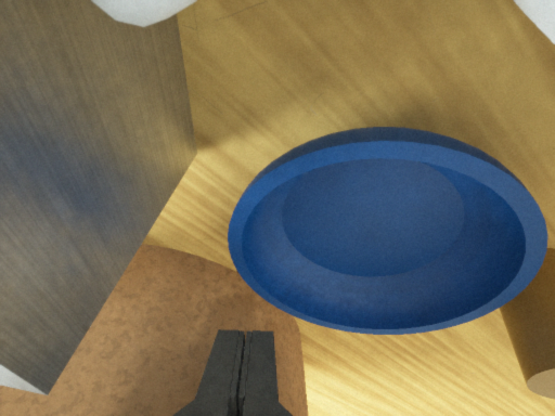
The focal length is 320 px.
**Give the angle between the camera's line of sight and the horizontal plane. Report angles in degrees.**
45°

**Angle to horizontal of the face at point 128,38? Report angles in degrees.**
90°

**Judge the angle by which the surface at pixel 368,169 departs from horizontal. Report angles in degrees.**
0°

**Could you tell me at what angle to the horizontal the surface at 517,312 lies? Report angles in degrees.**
90°

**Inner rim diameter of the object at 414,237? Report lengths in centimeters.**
8.5 cm

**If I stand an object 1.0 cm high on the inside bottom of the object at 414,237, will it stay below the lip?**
yes

